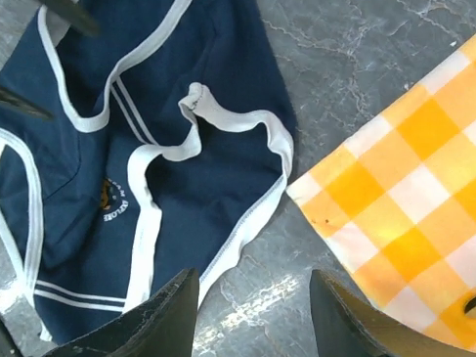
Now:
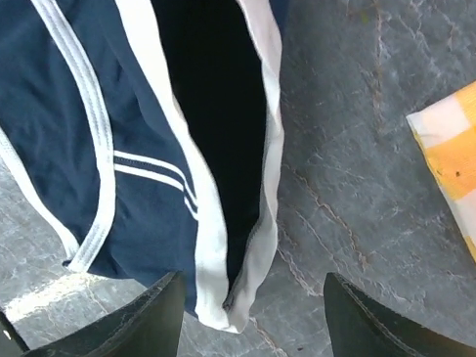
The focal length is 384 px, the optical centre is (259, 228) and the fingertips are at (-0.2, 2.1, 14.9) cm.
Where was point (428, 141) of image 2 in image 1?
[299, 202]
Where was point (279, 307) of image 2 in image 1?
[230, 339]
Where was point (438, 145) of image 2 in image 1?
[306, 203]
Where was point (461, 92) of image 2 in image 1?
[311, 170]
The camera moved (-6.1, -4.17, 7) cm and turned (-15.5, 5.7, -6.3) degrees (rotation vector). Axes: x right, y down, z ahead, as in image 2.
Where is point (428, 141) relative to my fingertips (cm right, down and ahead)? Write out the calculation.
In image 1: (299, 202)
Lens distortion: small
Corrected for the turn = (299, 202) rotated by (15.5, -5.7, 6.3) degrees = (270, 96)
Shift in x = 270 - 428 = -158 px
Pixels from centre = 270 - 259 = 11 px
Depth = (focal length · move right - pixels from centre · move ahead) / shift = (384 · (-6.1) - 11 · 7) / (-158) = (-2342.4 - 77) / (-158) = -2419.4 / (-158) = 15.3 cm
Right of the camera = (x - centre x) · depth / focal length = (428 - 259) · 15.3 / 384 = 6.7 cm
Down from the camera = (y - centre y) · depth / focal length = (141 - 228) · 15.3 / 384 = -3.5 cm
From the fingertips = (right, down, depth) - fingertips = (6.7, -3.5, 15.3) - (-0.2, 2.1, 14.9) = (6.9, -5.6, 0.4) cm
Between the fingers? no
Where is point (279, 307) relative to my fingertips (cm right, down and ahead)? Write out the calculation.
In image 1: (230, 339)
Lens distortion: small
Corrected for the turn = (230, 339) rotated by (15.5, -5.7, 6.3) degrees = (187, 227)
Shift in x = 187 - 279 = -92 px
Pixels from centre = 187 - 259 = -72 px
Depth = (focal length · move right - pixels from centre · move ahead) / shift = (384 · (-6.1) - (-72) · 7) / (-92) = (-2342.4 - (-504)) / (-92) = -1838.4 / (-92) = 20.0 cm
Right of the camera = (x - centre x) · depth / focal length = (279 - 259) · 20.0 / 384 = 1.0 cm
Down from the camera = (y - centre y) · depth / focal length = (307 - 228) · 20.0 / 384 = 4.1 cm
From the fingertips = (right, down, depth) - fingertips = (1.0, 4.1, 20.0) - (-0.2, 2.1, 14.9) = (1.2, 2.0, 5.1) cm
Between the fingers? no
